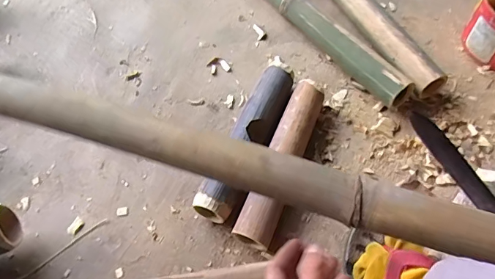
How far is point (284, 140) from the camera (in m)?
0.607
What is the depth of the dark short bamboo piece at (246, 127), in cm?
65.5
